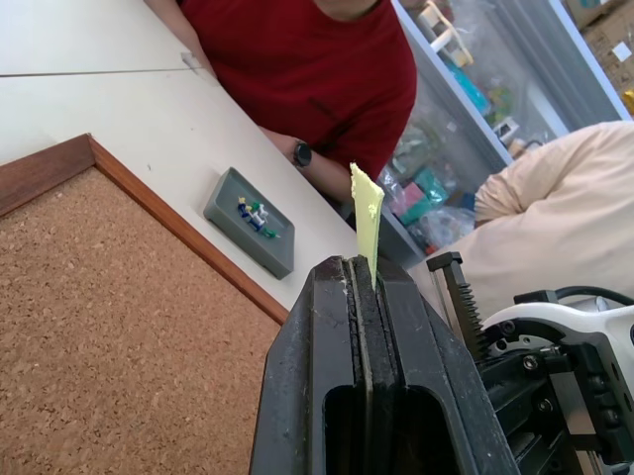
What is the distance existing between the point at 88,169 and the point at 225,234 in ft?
0.412

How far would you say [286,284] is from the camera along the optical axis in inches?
14.17

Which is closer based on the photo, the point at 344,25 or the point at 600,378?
the point at 600,378

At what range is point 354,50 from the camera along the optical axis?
2.251ft

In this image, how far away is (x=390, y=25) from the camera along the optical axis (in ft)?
2.283

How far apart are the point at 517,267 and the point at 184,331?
2.047 feet

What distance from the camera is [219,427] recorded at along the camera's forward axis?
7.01 inches

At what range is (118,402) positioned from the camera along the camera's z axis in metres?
0.148

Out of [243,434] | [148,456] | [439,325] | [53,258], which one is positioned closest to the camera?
[439,325]

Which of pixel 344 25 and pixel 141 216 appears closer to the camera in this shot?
pixel 141 216

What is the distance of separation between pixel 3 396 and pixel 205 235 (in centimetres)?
18.6

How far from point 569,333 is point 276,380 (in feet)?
0.461

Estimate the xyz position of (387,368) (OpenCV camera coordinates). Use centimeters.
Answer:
(1.1, 2.0, 6.0)

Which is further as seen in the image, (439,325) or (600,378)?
(600,378)

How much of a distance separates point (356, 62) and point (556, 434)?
0.683 m

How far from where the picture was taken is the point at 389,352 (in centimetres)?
6.3

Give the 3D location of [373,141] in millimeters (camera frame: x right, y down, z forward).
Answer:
(113, -198, 786)

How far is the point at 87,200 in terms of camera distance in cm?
20.4

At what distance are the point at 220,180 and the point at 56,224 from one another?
196mm

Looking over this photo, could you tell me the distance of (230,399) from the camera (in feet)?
0.638

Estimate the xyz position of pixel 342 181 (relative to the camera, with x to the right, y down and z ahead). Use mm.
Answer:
(51, -120, 812)

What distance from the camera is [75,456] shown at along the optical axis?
0.412ft

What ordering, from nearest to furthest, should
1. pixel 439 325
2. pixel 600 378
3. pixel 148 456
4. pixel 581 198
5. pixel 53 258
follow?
1. pixel 439 325
2. pixel 600 378
3. pixel 148 456
4. pixel 53 258
5. pixel 581 198
